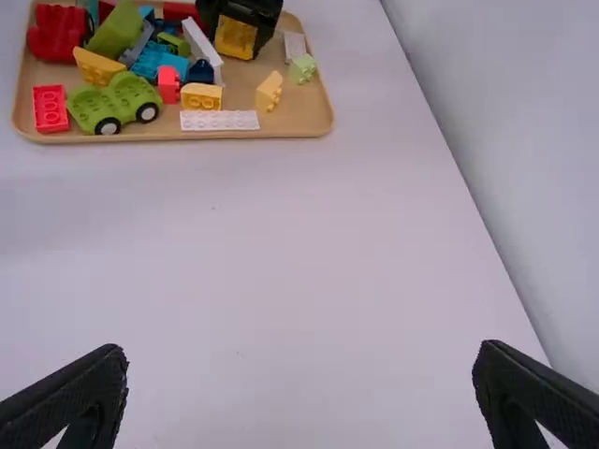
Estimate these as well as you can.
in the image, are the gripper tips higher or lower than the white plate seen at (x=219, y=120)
Lower.
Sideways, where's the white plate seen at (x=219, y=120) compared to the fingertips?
Left: 0.103 m.
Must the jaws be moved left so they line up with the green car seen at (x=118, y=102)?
Yep.
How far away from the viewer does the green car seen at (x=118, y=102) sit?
Around 0.417 m.
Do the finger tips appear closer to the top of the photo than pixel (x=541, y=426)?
Yep.
